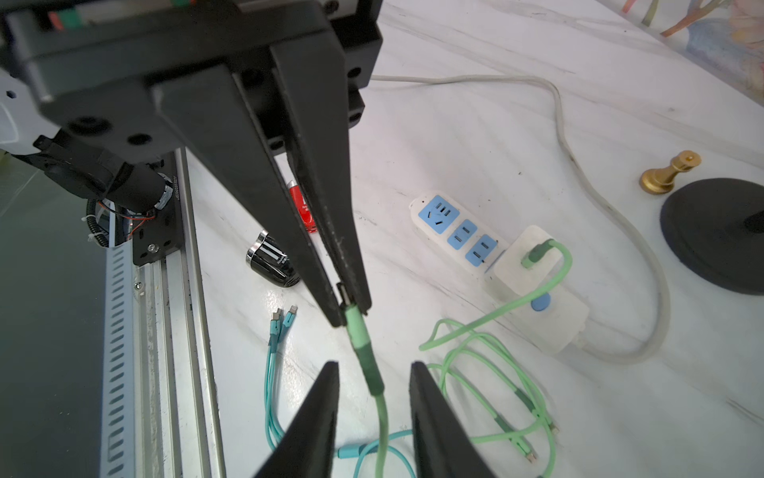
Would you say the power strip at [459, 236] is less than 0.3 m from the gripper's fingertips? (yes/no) yes
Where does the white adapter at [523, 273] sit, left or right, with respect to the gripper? right
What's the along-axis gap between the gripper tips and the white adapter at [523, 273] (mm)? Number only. 110
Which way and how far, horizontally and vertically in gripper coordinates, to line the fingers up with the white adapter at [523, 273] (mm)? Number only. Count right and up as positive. (116, -34)
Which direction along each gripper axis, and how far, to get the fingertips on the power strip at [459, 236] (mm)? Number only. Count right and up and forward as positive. (90, -46, 191)
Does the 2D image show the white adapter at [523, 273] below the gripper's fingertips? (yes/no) no
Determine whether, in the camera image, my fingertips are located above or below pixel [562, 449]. above
